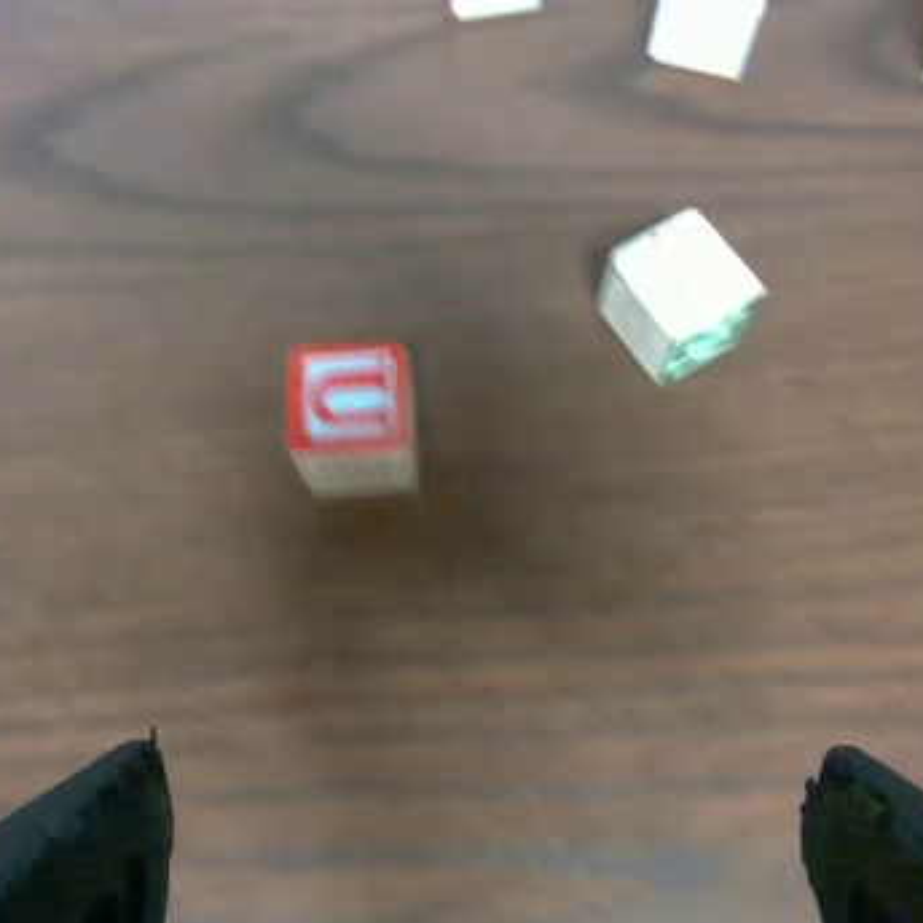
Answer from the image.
Input: If you subtract the horizontal image position of the whitish block near x=682, y=296 from that of the cube near x=350, y=379, measured from the left edge, is the result positive?
Output: no
Input: Suppose the image is cut in two down the middle and only the right piece is saved. Is the whitish block near x=682, y=296 in the saved piece?
Output: yes
